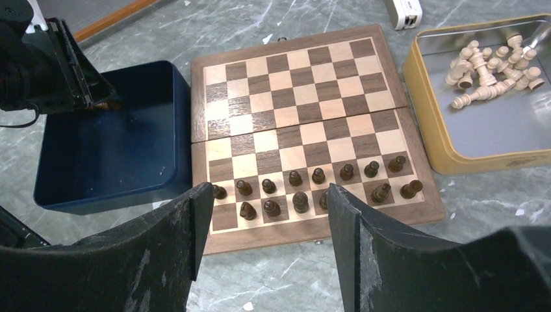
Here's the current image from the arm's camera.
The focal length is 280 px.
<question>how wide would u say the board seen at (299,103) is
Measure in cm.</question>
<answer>Close to 28.6 centimeters.</answer>
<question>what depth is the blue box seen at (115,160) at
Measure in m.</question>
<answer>Estimated at 0.406 meters.</answer>
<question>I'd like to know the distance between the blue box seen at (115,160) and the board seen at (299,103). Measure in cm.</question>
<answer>Close to 27.6 centimeters.</answer>
